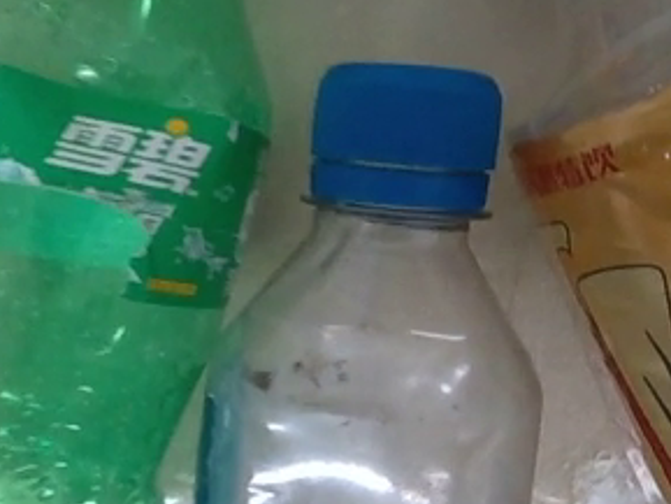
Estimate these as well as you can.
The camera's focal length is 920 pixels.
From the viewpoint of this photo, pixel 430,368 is 0.142 m away.
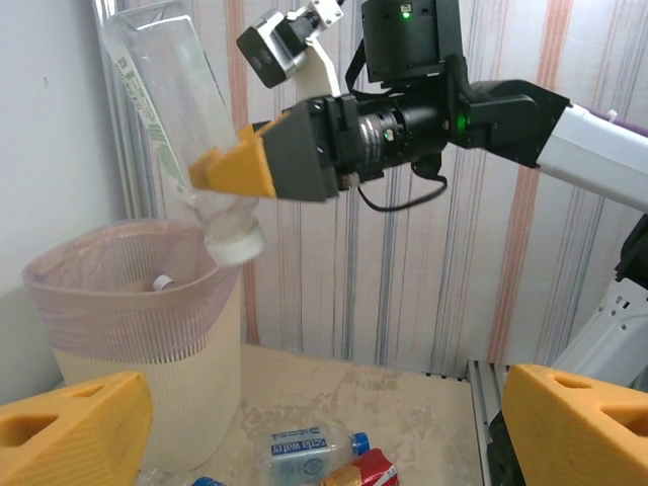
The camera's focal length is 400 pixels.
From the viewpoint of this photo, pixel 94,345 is 0.466 m away.
